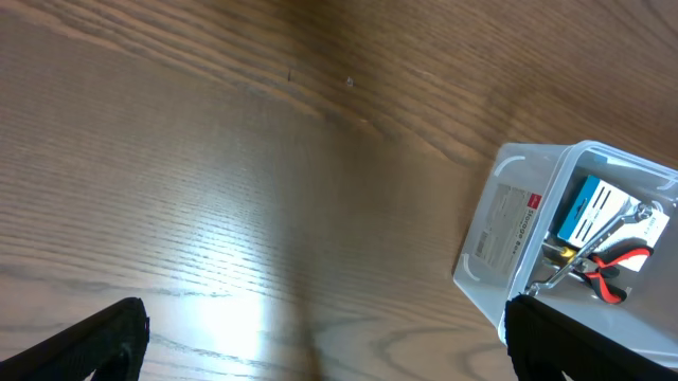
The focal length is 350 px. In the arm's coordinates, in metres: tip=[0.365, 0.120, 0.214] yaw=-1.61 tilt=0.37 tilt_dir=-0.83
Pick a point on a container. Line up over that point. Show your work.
Container: at (537, 170)
Going straight down, the gripper lands at: (274, 179)
Offset right in the picture ≈ 0.222 m
Offset up in the picture ≈ 0.012 m
Picture right, in the arm's axes = (cos(yaw), sin(yaw)) = (cos(-1.61), sin(-1.61)) = (-0.039, -0.999)
Picture up, in the arm's axes = (-sin(yaw), cos(yaw)) = (0.999, -0.039)
Move = offset right · picture right + offset up · picture up = 0.222 · (-0.039, -0.999) + 0.012 · (0.999, -0.039) = (0.003, -0.222) m
Goal = tip + move = (0.365, 0.120) + (0.003, -0.222) = (0.368, -0.102) m
Distance to move = √(0.003² + (-0.222)²) = 0.222 m
Lined up to begin with (within 0.02 m)? 0.222 ≥ 0.02, so no
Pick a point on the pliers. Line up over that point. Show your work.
Pliers: at (596, 269)
Going straight down, the gripper lands at: (274, 179)
Offset right in the picture ≈ 0.358 m
Offset up in the picture ≈ -0.111 m
Picture right, in the arm's axes = (cos(yaw), sin(yaw)) = (cos(-1.61), sin(-1.61)) = (-0.039, -0.999)
Picture up, in the arm's axes = (-sin(yaw), cos(yaw)) = (0.999, -0.039)
Move = offset right · picture right + offset up · picture up = 0.358 · (-0.039, -0.999) + (-0.111) · (0.999, -0.039) = (-0.125, -0.353) m
Goal = tip + move = (0.365, 0.120) + (-0.125, -0.353) = (0.240, -0.233) m
Distance to move = √((-0.125)² + (-0.353)²) = 0.374 m
Lined up to begin with (within 0.02 m)? 0.374 ≥ 0.02, so no
